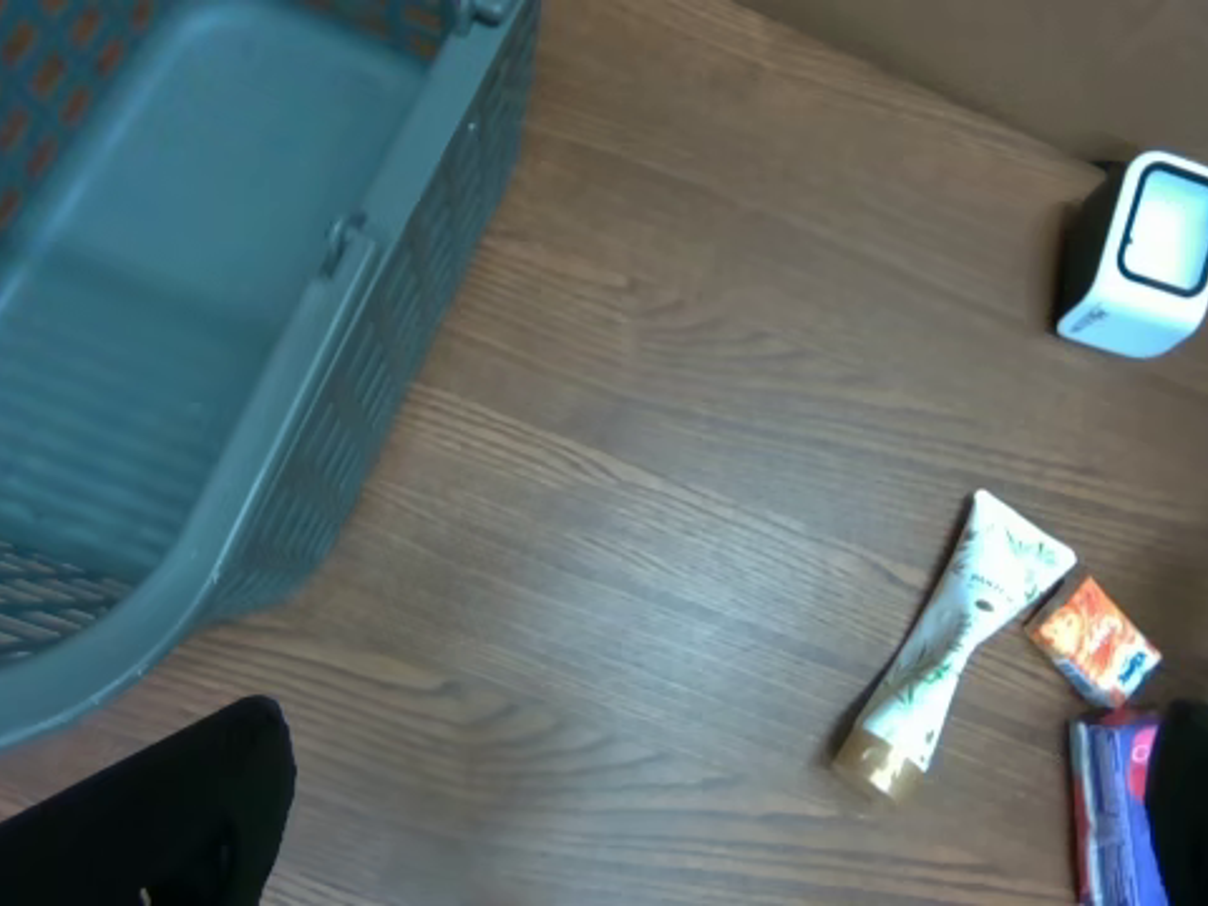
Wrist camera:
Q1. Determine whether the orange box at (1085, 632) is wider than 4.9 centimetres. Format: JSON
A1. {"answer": true}

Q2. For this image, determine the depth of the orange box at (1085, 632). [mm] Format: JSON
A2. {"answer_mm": 536}

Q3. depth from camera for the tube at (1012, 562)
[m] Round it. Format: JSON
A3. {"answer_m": 0.53}

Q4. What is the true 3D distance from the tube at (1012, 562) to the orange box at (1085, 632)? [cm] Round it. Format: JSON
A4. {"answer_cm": 7}

